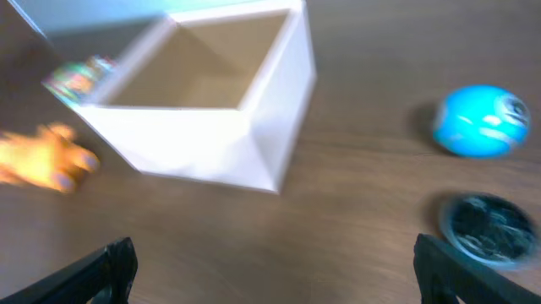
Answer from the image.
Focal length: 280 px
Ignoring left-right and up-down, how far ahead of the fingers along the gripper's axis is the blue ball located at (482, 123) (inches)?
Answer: 5.0 inches.
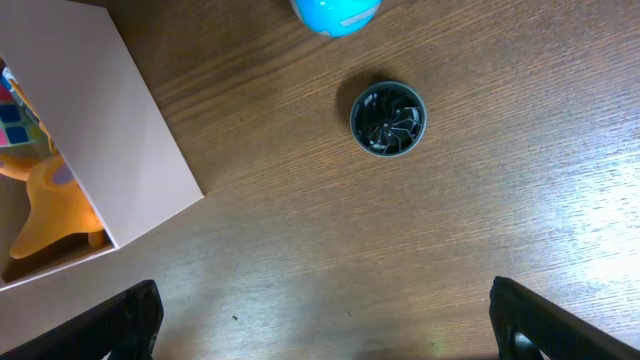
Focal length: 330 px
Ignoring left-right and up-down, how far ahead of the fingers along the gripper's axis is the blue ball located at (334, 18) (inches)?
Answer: 5.7 inches.
